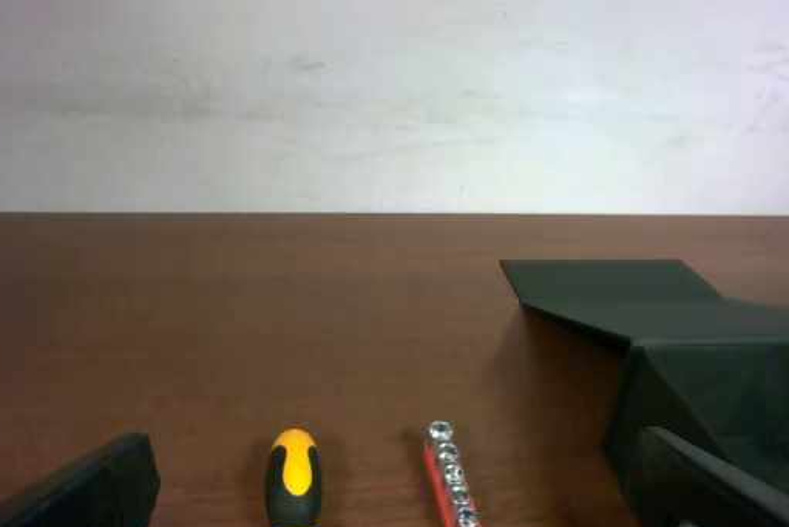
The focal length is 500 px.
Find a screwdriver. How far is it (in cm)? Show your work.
Location: (294, 479)
Opposite edges: (264, 493), (321, 493)
Size in pixels = 321 - 264 = 57 px
Real size ≈ 2.8 cm
Distance from the camera = focal length · real size / size in pixels = 500 · 2.8 / 57 = 24.6 cm
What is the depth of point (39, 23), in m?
0.485
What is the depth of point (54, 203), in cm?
57.4
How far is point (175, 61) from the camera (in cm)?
51.4
